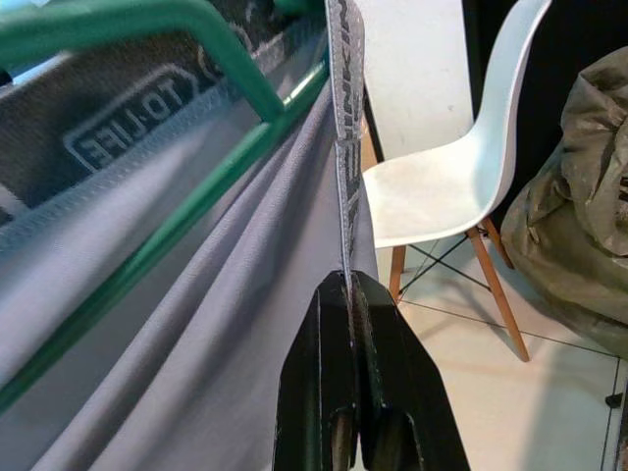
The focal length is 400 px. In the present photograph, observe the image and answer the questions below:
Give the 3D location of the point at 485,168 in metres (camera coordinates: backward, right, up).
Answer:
(-0.764, 0.330, 0.121)

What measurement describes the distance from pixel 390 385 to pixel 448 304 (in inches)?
41.71

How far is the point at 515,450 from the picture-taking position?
78.2 centimetres

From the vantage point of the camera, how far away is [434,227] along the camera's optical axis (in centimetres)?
76.7

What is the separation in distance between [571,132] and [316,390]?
0.889 m

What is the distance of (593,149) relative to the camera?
0.731 metres

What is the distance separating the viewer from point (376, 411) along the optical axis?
2.64 inches

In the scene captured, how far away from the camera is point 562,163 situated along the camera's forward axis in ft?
2.495

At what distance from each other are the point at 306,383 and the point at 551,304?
96.2 centimetres

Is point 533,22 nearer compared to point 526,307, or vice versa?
point 533,22

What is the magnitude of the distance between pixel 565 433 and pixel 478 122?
0.645 metres

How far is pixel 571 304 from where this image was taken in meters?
0.834

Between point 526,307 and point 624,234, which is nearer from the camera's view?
point 624,234

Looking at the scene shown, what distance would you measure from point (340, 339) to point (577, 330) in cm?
100.8

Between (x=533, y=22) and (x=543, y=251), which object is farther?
(x=543, y=251)

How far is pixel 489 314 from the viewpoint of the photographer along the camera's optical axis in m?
0.993

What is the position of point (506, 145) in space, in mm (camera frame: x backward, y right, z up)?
(-678, 330, 146)

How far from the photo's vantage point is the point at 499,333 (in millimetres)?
948

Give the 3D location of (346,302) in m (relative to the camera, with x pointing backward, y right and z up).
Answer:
(-0.089, 0.007, -0.016)

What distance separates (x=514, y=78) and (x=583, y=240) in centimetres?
34.4

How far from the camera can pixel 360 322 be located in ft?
0.274
